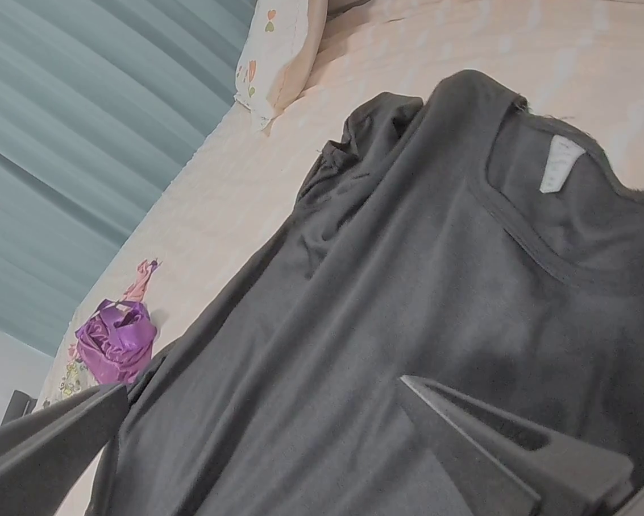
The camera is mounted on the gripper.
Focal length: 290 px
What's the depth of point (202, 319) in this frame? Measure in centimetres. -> ~28.9 cm
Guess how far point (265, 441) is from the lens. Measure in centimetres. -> ~18.0 cm
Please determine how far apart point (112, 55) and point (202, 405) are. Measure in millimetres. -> ~1599 mm
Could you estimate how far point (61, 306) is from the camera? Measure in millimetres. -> ~1708 mm
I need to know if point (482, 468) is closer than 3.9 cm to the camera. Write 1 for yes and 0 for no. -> 0
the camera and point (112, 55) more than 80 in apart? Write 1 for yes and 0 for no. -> 0
